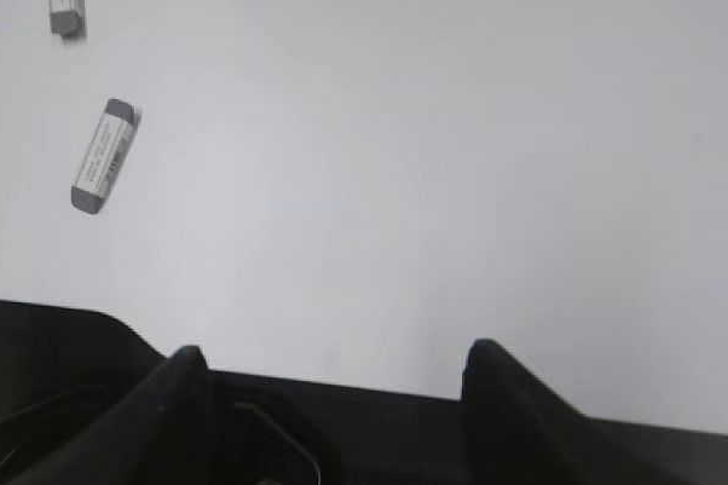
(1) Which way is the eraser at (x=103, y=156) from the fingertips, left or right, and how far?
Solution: 13 centimetres to the left
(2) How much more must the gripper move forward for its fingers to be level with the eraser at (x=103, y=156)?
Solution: 24 centimetres
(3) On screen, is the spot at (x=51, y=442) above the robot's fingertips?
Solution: no
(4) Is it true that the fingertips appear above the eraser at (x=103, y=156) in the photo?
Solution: no
